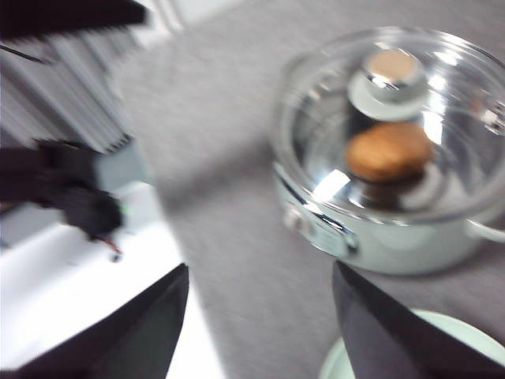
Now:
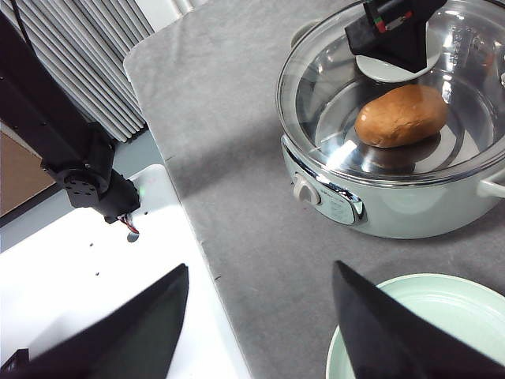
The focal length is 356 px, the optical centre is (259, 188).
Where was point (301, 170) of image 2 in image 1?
[295, 202]
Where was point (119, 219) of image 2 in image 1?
[103, 238]
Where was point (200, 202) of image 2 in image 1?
[188, 225]
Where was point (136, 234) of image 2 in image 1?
[119, 255]
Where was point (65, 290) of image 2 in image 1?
[40, 314]
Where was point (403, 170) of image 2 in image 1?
[393, 206]
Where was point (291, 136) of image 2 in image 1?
[285, 165]
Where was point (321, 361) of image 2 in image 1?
out of view
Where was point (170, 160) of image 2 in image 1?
[159, 180]
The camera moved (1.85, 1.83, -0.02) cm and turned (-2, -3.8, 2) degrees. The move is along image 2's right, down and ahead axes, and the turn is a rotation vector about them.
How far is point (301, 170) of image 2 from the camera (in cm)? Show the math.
Match in image 1: (295, 202)
Lens distortion: small
With the camera's turn undone = (295, 202) rotated by (2, 3.8, -2) degrees = (319, 188)
Disparity in x = 319 - 301 = 18 px
Pixels from centre = 319 - 259 = 60 px
Depth = (focal length * move right - pixels from centre * move ahead) / disparity = (356 * 1.85 - 60 * (-0.02)) / 18 = (658.6 - (-1.2)) / 18 = 659.8 / 18 = 36.7 cm
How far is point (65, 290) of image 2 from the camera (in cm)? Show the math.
Match in image 1: (40, 314)
Lens distortion: small
With the camera's turn undone = (40, 314) rotated by (2, 3.8, -2) degrees = (78, 303)
Disparity in x = 78 - 65 = 13 px
Pixels from centre = 78 - 259 = -181 px
Depth = (focal length * move right - pixels from centre * move ahead) / disparity = (356 * 1.85 - (-181) * (-0.02)) / 13 = (658.6 - 3.62) / 13 = 654.98 / 13 = 50.4 cm
